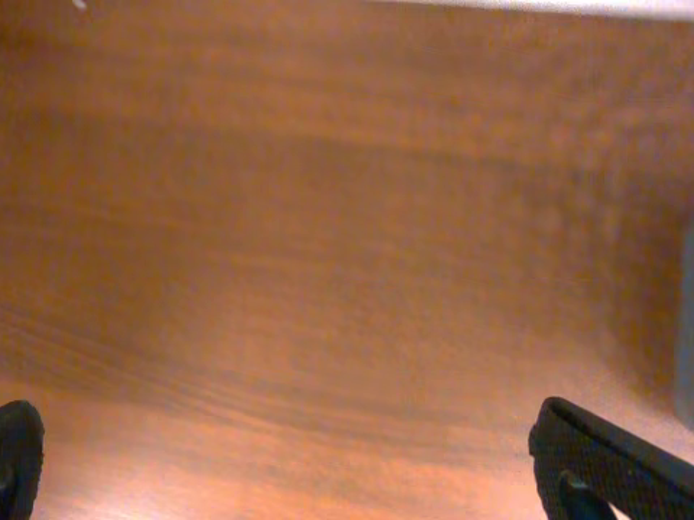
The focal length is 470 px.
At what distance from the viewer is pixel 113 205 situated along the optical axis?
0.449m

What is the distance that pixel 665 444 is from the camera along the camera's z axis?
41.3 centimetres

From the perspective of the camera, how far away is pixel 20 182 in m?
0.455

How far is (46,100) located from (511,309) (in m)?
0.508

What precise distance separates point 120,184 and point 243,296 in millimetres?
171

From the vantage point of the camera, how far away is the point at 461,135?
0.450m

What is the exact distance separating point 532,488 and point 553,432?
0.015 meters

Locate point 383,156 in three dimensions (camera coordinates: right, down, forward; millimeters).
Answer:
(34, -98, 449)

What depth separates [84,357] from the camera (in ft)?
1.417

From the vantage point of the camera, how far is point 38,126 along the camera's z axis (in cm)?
46.2

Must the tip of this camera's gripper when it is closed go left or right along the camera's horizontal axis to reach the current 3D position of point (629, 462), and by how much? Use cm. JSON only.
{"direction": "right", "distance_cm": 4.8}

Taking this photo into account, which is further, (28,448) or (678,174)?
(678,174)

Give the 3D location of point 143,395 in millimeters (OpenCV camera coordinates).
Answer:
(-192, 128, 426)

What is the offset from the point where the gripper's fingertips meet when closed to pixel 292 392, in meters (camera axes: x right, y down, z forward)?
(-0.040, 0.086, 0.329)

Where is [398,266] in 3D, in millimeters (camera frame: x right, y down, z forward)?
(46, 6, 436)

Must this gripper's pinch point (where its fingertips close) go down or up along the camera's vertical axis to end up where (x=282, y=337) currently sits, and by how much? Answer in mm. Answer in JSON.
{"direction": "down", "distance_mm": 38}

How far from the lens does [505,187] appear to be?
44.3 centimetres

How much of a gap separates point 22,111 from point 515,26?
1.662 feet

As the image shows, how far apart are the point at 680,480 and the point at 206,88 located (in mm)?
483

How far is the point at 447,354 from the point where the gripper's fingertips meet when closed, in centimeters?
34.9

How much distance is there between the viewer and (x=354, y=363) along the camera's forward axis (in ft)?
1.398

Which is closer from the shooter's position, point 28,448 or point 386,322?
point 28,448

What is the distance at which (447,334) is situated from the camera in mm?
428

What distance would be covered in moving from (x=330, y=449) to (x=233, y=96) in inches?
13.78
